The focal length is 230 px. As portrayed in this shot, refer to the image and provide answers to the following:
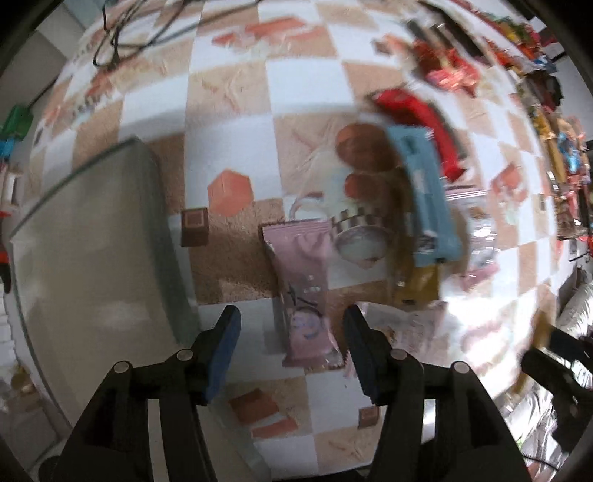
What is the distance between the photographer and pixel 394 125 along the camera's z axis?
150mm

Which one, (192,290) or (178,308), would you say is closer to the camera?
(178,308)

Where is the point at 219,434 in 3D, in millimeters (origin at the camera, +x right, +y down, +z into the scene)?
(-58, 147, 135)

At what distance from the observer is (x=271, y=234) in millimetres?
142

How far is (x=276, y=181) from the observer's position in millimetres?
144

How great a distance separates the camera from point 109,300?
0.130m

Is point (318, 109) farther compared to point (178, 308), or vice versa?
point (318, 109)

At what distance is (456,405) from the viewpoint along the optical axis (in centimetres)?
4.5

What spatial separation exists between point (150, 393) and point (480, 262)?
229 millimetres

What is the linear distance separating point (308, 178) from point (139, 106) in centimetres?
16.1

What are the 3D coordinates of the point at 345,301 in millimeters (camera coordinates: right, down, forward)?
(37, 33, 149)

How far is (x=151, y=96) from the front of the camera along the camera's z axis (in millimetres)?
134

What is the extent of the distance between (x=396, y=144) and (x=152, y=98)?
7.82 inches

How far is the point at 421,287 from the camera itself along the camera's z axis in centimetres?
14.4

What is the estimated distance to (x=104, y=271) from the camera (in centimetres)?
13.0

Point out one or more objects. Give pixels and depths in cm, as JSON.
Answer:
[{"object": "brown-gold packet", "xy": [418, 281], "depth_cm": 14.3}, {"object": "light blue packet", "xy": [427, 192], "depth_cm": 12.3}, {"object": "red packet", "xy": [418, 118], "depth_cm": 13.0}, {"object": "grey box", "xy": [96, 245], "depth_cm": 12.9}, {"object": "pink snack packet", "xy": [301, 293], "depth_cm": 14.0}]

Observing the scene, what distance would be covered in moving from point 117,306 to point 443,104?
0.341 metres

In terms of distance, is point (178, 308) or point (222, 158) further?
point (222, 158)
